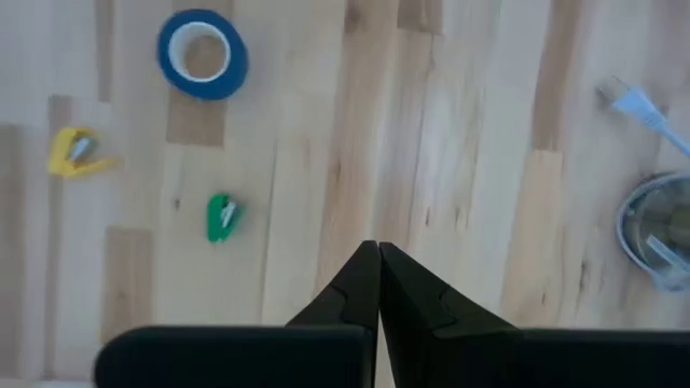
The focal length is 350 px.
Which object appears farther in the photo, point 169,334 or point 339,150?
point 339,150

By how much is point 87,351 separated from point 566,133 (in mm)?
463

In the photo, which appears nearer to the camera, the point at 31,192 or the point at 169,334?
the point at 169,334

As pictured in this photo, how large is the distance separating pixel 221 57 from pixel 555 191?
31.5 cm

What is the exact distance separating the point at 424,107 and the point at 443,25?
0.229 ft

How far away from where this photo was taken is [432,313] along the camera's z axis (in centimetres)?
6.4

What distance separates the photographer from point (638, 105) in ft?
0.966

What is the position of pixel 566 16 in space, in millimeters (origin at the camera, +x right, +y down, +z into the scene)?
(193, -157, 304)

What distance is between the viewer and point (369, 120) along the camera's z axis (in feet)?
0.981

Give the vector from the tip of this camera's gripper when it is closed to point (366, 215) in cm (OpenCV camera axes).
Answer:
(0.8, -0.2, 19.9)

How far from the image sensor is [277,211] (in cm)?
30.1

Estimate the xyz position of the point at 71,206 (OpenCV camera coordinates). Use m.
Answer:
(-0.223, 0.008, 0.284)

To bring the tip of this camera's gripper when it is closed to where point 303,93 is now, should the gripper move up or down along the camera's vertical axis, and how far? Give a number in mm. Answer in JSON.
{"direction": "up", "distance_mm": 104}

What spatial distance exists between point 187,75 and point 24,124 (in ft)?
0.458

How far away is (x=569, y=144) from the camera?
1.044 feet

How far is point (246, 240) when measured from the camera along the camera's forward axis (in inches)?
11.84

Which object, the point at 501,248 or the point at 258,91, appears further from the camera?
the point at 501,248

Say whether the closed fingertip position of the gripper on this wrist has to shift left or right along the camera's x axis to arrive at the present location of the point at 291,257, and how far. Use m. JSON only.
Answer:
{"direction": "left", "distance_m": 0.057}

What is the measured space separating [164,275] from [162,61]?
172 mm

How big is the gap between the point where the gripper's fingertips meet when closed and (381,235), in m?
0.204

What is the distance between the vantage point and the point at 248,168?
0.965 ft

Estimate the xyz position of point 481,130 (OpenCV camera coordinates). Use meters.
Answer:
(0.120, -0.057, 0.309)

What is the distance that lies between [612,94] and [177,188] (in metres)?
0.385

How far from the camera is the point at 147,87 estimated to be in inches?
10.98

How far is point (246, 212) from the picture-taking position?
298 mm
